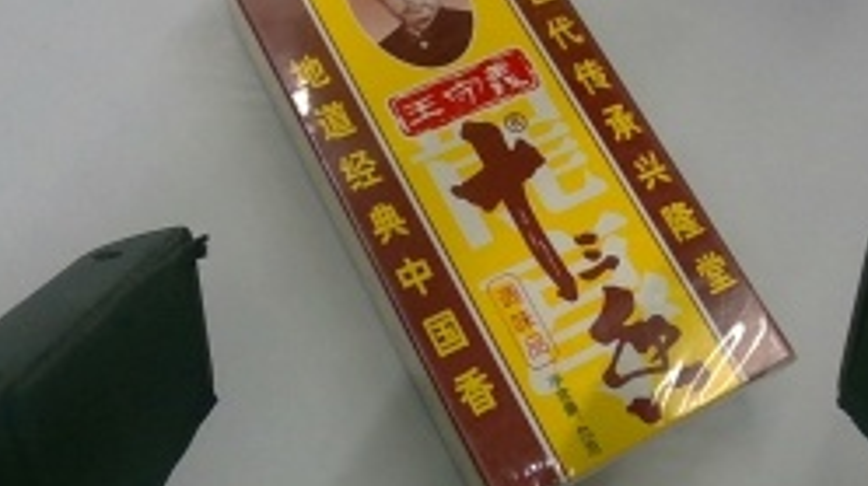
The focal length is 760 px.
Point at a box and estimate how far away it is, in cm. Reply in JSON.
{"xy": [579, 319], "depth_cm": 12.8}
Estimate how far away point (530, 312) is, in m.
0.13
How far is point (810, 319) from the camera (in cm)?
15.9
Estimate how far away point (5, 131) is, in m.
0.15
